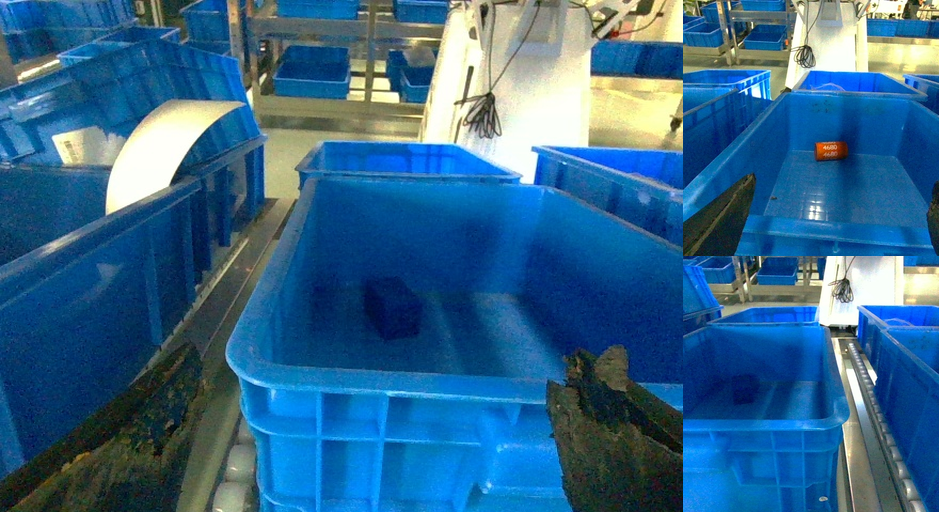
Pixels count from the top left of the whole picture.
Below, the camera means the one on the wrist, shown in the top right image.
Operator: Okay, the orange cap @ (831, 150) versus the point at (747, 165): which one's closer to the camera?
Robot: The point at (747, 165)
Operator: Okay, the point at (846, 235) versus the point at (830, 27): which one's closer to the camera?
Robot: The point at (846, 235)
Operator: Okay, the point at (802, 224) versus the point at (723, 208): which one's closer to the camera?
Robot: The point at (723, 208)
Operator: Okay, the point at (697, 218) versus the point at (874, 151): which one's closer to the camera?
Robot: The point at (697, 218)
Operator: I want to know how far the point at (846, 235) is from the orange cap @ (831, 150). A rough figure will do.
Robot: 39 cm
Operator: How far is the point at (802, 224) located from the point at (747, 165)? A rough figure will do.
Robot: 16 cm
